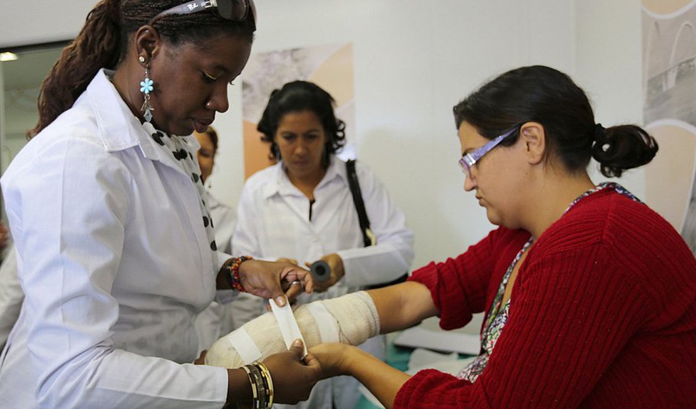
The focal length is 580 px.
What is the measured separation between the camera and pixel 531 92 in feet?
3.75

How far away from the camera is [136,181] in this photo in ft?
3.15

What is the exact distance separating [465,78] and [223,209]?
129cm

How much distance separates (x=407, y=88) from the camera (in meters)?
2.88

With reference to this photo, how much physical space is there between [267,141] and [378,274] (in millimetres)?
762

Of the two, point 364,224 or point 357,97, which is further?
point 357,97

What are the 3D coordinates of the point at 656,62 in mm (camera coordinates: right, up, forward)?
(838, 385, 1620)

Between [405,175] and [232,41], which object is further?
[405,175]

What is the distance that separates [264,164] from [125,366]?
2.31 meters

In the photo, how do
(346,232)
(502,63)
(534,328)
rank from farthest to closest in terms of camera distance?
(502,63), (346,232), (534,328)

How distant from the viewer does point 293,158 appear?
89.2 inches

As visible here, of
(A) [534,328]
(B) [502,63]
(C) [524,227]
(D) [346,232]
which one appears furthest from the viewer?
(B) [502,63]

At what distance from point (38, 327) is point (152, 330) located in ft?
0.71

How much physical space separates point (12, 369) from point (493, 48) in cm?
238

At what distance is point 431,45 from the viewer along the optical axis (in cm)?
283

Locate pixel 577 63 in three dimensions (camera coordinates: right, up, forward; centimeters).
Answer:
(102, 62, 263)

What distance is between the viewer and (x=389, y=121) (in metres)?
2.90

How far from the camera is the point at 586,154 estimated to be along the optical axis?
3.92 ft

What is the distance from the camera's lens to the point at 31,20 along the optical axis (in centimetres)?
335

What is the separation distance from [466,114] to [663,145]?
0.69 metres

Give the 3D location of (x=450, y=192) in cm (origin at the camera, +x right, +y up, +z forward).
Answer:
(49, 6, 284)

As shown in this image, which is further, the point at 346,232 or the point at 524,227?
the point at 346,232

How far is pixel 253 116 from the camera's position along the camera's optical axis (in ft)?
10.2
